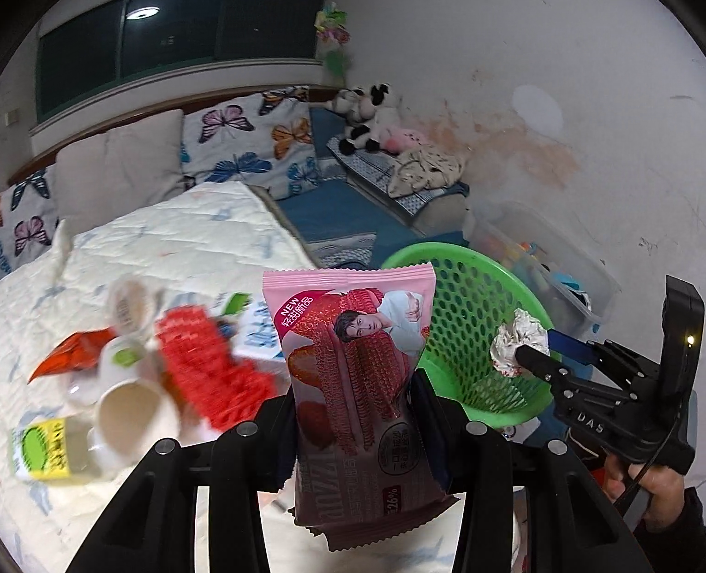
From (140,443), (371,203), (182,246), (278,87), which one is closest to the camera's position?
(140,443)

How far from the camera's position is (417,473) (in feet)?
0.278

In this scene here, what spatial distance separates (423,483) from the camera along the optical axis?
83 millimetres

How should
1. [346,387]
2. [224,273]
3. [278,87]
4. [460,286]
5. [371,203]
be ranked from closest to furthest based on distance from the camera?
[346,387], [224,273], [460,286], [371,203], [278,87]

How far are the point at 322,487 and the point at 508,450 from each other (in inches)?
2.48

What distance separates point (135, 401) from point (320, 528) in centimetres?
15.4

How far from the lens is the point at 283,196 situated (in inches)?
43.89

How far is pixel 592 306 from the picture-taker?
650 millimetres

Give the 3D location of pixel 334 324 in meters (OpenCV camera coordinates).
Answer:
(-0.006, 0.013, 0.099)

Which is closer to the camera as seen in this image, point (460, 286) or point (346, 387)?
point (346, 387)

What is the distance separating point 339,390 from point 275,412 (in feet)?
0.076

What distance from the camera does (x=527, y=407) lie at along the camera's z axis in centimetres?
23.8

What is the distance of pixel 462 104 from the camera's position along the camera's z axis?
0.870m

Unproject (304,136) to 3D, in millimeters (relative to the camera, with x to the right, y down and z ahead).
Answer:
(-210, -649, 1091)

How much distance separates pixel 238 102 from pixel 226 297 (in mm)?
1027

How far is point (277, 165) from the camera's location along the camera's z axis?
1.048 m

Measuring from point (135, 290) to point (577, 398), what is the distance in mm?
382

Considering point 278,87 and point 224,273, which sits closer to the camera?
point 224,273

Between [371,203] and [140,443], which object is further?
[371,203]

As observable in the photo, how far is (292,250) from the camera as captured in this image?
36.0 cm

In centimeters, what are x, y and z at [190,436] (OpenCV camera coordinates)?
(-12.5, 11.2, 16.8)

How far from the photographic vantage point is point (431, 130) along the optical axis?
3.429 feet

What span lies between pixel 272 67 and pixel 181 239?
1.747 m
